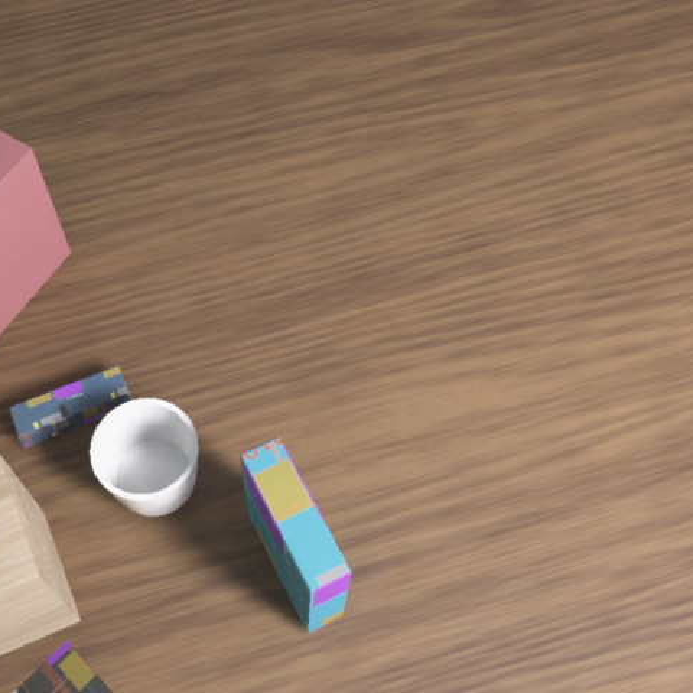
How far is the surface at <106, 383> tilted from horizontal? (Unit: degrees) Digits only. 0
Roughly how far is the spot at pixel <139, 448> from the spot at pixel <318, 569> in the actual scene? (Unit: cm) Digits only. 18.3
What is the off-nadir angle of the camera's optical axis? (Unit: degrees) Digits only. 27
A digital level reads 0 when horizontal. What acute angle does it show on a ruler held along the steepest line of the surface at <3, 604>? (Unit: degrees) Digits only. 90
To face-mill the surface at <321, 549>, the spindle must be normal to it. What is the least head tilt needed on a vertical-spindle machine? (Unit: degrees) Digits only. 0
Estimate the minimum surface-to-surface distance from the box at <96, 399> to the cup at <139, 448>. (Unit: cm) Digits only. 2.3
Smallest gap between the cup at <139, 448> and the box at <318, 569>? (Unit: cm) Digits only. 3.2
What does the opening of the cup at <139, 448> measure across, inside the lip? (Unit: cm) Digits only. 5.8
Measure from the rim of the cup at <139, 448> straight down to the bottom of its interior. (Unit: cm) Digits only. 4.6
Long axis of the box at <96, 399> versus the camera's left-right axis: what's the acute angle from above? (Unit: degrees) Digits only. 25
